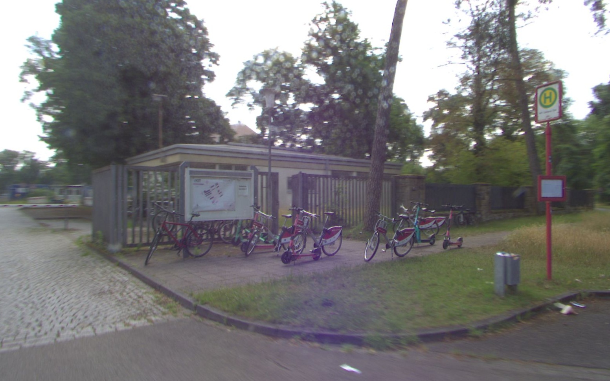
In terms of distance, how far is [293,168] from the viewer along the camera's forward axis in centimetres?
2371

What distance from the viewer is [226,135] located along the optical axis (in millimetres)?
33907

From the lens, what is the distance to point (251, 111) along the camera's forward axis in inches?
2052

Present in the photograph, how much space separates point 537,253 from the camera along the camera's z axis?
949 cm

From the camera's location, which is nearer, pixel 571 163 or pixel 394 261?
pixel 394 261

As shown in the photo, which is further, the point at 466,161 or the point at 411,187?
the point at 466,161

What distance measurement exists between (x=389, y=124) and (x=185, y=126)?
23.0m

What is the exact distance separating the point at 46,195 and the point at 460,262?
63216 millimetres

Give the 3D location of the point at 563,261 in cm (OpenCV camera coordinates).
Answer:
(585, 154, 869)

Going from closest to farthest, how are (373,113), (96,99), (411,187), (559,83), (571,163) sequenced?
(559,83) < (411,187) < (96,99) < (373,113) < (571,163)

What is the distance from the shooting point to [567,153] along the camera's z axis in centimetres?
7570

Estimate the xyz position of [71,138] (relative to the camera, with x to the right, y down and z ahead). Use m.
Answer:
(-16.62, -3.53, 27.63)

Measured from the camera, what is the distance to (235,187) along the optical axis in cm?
1011

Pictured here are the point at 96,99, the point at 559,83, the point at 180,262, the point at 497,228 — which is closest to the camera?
the point at 559,83

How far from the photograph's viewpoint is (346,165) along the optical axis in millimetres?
26381

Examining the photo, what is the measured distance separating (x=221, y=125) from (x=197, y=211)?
22803 millimetres

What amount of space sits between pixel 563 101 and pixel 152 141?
1046 inches

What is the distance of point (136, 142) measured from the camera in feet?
104

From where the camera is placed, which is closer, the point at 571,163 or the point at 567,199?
the point at 567,199

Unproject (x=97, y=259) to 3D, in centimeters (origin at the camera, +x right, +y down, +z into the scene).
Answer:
(-509, 162, 951)

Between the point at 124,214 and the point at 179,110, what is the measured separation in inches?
894

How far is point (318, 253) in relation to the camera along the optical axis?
881 centimetres

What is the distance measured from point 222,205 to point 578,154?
86181mm
